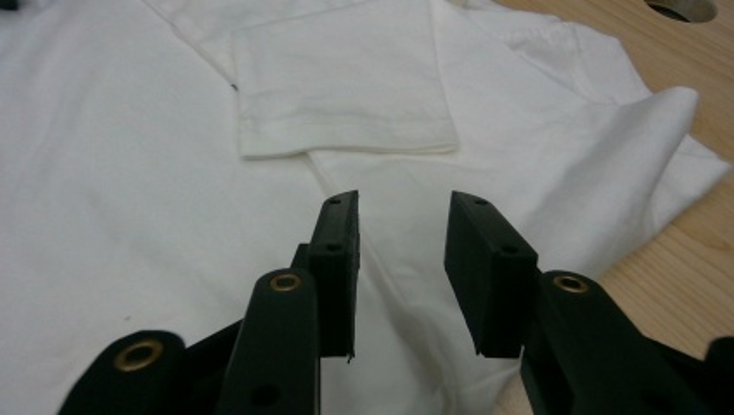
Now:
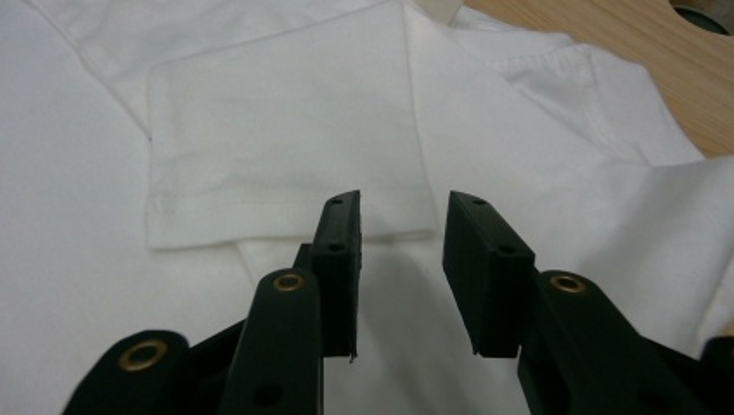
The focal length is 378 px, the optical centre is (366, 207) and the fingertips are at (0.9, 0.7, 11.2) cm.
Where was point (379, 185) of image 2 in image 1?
[413, 116]
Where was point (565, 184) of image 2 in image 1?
[555, 119]
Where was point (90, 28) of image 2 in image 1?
[178, 5]
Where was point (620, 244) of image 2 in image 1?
[595, 153]
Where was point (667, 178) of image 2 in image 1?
[629, 111]
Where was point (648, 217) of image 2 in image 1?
[615, 134]
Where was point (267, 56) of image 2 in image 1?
[322, 25]
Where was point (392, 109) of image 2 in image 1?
[421, 65]
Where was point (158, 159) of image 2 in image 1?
[244, 94]
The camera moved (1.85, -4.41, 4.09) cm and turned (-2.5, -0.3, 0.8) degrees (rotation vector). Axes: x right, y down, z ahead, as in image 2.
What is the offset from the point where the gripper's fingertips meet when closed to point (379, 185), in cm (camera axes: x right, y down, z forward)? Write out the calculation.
Same point in image 1: (413, 116)
Lens distortion: small
Without the rotation = (413, 116) rotated by (2.5, 0.3, -0.8) degrees = (414, 98)
Disparity in y = 98 − 185 = -87 px
Pixels from centre = 98 − 207 = -109 px
Depth = (focal length × move down − pixels from centre × move ahead) ÷ disparity = (378 × (-4.41) − (-109) × 4.09) ÷ (-87) = (-1666.98 − (-445.81)) ÷ (-87) = -1221.17 ÷ (-87) = 14.0 cm
Right of the camera = (x − centre x) × depth ÷ focal length = (379 − 366) × 14.0 ÷ 378 = 0.5 cm
Down from the camera = (y − centre y) × depth ÷ focal length = (185 − 207) × 14.0 ÷ 378 = -0.8 cm
Offset = (right, down, depth) − fingertips = (0.5, -0.8, 14.0) − (0.9, 0.7, 11.2) = (-0.4, -1.5, 2.8) cm
Between the fingers? no
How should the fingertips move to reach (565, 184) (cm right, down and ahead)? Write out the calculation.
Same point in image 1: (555, 119)
Lens distortion: small
Without the rotation = (555, 119) rotated by (2.5, 0.3, -0.8) degrees = (558, 98)
Disparity in y = 98 − 184 = -86 px
Pixels from centre = 98 − 207 = -109 px
Depth = (focal length × move down − pixels from centre × move ahead) ÷ disparity = (378 × (-4.41) − (-109) × 4.09) ÷ (-86) = (-1666.98 − (-445.81)) ÷ (-86) = -1221.17 ÷ (-86) = 14.2 cm
Right of the camera = (x − centre x) × depth ÷ focal length = (565 − 366) × 14.2 ÷ 378 = 7.5 cm
Down from the camera = (y − centre y) × depth ÷ focal length = (184 − 207) × 14.2 ÷ 378 = -0.9 cm
Offset = (right, down, depth) − fingertips = (7.5, -0.9, 14.2) − (0.9, 0.7, 11.2) = (6.6, -1.6, 3.0) cm
Between the fingers? no
